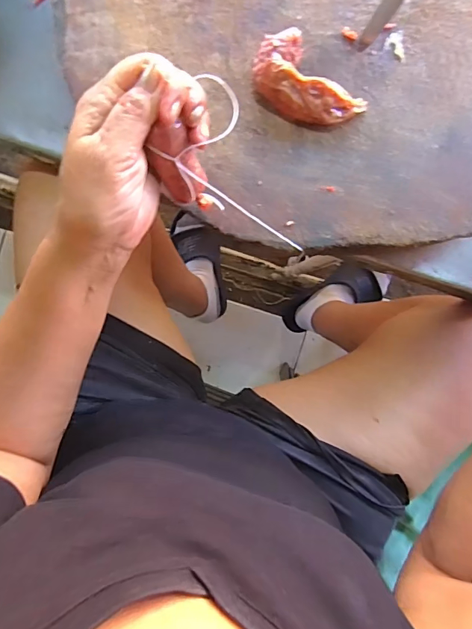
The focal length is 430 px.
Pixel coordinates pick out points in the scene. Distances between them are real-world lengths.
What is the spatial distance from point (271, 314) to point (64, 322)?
790 millimetres

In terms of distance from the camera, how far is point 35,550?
0.698 feet

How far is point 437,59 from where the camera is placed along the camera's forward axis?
13.96 inches

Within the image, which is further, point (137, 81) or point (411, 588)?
point (411, 588)

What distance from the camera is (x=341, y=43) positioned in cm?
34.8

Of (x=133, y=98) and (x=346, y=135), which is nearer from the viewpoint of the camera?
(x=133, y=98)

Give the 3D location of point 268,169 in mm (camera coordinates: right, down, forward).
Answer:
(26, -117, 347)

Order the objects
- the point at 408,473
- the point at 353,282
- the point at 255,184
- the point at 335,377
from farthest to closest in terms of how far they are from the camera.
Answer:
1. the point at 353,282
2. the point at 335,377
3. the point at 408,473
4. the point at 255,184

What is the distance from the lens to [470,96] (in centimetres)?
35.5

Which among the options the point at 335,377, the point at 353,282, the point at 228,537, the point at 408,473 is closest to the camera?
the point at 228,537

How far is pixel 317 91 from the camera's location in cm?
32.5

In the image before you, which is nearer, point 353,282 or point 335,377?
point 335,377

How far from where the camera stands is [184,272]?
2.646 ft

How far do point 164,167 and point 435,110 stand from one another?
23.1cm

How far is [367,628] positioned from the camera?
0.750 ft

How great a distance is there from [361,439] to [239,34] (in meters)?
0.399

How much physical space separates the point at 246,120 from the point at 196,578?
31.5cm

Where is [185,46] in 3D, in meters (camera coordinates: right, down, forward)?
(-0.040, -0.211, 0.341)

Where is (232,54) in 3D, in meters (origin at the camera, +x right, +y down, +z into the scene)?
(-0.003, -0.207, 0.344)

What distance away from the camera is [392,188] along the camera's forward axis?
351 millimetres

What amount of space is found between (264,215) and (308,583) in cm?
25.3

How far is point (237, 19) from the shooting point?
1.127ft

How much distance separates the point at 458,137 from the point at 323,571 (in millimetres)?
341
